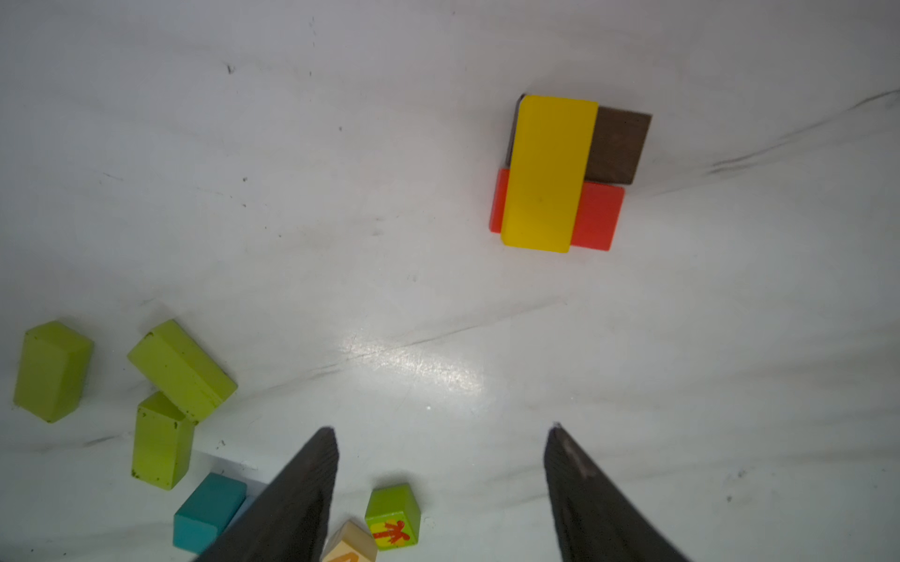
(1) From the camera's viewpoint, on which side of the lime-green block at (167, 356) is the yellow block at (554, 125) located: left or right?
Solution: right
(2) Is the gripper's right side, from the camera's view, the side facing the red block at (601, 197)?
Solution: yes
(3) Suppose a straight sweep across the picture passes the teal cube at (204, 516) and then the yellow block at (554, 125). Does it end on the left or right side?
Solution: right
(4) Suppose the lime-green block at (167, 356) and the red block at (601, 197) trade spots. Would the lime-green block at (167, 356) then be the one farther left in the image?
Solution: no
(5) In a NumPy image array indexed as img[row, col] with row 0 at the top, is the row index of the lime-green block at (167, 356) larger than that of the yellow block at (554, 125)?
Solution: yes
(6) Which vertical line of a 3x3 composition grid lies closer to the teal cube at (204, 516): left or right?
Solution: left
